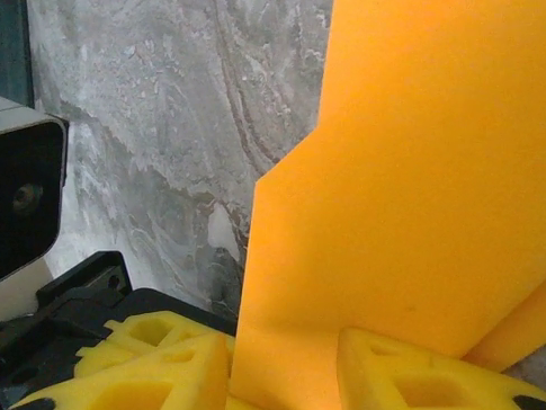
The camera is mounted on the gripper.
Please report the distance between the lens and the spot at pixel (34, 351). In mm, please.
Maybe 125 millimeters.
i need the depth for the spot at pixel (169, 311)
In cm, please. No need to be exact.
Approximately 14 centimeters.
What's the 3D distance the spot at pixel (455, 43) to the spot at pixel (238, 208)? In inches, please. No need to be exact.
My estimate is 4 inches.
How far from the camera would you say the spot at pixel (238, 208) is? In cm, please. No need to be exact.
Roughly 14 centimeters.
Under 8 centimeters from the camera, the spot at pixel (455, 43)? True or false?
True.
